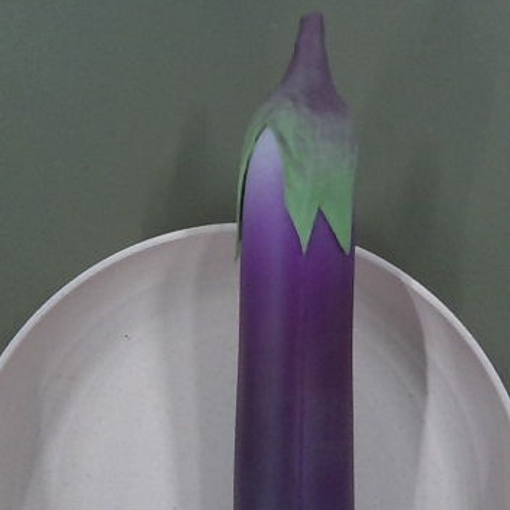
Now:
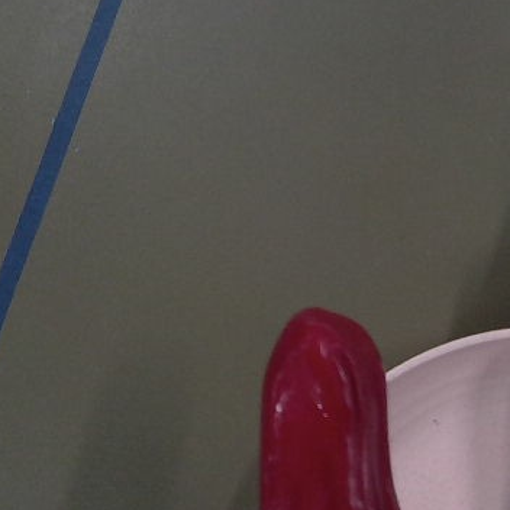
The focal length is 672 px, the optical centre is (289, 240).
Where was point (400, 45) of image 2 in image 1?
out of view
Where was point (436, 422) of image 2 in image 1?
[127, 335]
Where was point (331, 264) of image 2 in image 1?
[21, 200]
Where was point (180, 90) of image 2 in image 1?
out of view
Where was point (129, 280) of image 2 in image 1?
out of view
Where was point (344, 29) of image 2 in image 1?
out of view
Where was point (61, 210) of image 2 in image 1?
out of view
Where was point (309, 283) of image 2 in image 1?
[0, 221]
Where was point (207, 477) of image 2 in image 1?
out of view
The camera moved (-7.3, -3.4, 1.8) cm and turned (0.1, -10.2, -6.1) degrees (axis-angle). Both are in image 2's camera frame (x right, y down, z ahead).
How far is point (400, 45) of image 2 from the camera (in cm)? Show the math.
Same point in image 1: out of view, so can't triangulate
Estimated depth: about 27.4 cm
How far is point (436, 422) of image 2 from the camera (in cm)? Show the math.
Same point in image 1: (127, 335)
Lens distortion: small
With the camera's turn undone = (127, 335) rotated by (-0.1, 10.2, 6.1) degrees = (240, 323)
Shift in x = 240 - 436 = -196 px
Pixels from centre = 240 - 289 = -49 px
Depth = (focal length * move right - pixels from centre * move ahead) / shift = (672 * (-7.3) - (-49) * 1.8) / (-196) = (-4905.6 - (-88.2)) / (-196) = -4817.4 / (-196) = 24.6 cm
